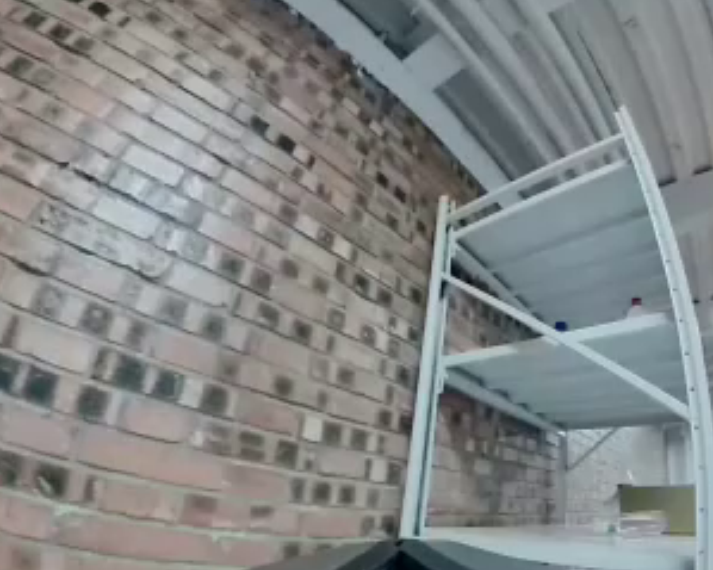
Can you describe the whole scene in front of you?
A wall of reddish and pale bricks with many dark patches fills the left side of the view. On the right is a pale metal rack with a diagonal brace, holding a few small items and a yellowish-brown box-like object. Pale beams and a ridged ceiling are overhead, and a dark shape pokes in at the bottom edge.
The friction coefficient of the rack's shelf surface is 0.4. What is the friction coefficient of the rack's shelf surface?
The friction coefficient of the rack's shelf surface is 0.4.
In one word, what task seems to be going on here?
Unclear
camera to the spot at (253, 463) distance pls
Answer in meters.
0.587
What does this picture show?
It shows a pale metal shelving unit with a few items on it, standing beside a brick wall under a ridged ceiling.
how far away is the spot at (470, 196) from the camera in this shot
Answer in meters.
1.434
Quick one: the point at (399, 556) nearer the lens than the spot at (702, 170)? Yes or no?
Yes
